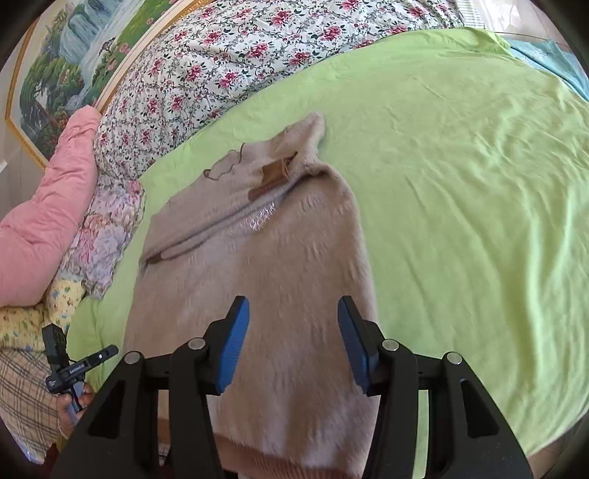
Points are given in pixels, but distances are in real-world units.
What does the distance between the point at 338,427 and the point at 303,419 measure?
0.085 feet

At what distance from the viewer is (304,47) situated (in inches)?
14.94

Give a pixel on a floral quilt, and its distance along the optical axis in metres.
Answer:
(236,63), 0.414 metres

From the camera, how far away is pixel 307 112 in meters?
0.41

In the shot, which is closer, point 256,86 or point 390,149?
point 390,149

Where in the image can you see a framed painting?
[70,59]

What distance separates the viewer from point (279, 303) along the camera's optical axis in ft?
0.63

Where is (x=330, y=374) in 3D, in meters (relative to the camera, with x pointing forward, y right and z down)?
(0.125, 0.024, 0.082)

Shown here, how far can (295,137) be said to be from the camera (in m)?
0.35

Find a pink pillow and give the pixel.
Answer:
(44, 221)

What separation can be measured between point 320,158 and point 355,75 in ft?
0.93

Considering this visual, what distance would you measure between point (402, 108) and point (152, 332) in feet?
1.65

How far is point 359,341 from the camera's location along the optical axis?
0.260ft

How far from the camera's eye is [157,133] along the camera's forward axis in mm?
561

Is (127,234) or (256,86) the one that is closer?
(256,86)

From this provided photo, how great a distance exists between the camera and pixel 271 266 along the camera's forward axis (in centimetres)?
22.7

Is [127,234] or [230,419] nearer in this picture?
[230,419]

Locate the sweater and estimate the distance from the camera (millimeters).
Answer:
(280, 295), 196 millimeters

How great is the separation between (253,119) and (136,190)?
1.714 ft

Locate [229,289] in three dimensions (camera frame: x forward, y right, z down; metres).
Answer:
(0.259, -0.075, 0.055)

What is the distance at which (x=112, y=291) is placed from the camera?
510 mm

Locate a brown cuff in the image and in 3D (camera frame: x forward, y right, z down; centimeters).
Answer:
[274,173], at (29.9, -2.4, -9.5)
